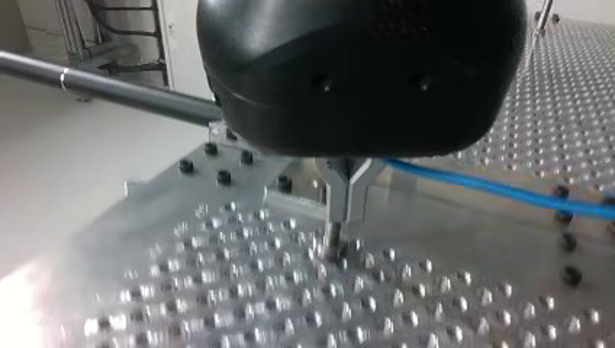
Given 0.8 m, is point (147, 13) nearer the camera than that? True or false?
=> false
Please identify which of point (83, 218) and point (171, 160) is nearest the camera.
=> point (83, 218)
Let me know whether point (588, 176) is farther from the camera than 0.64 m. True or false?
=> false
how far past point (113, 331) is point (176, 39), depth-wise
Report lengths in m. Roughly is fine. Just the number.
=> 1.5
Point (588, 176) to point (25, 290), how far (m)? Roughly is fine. Just the number.
=> 0.4
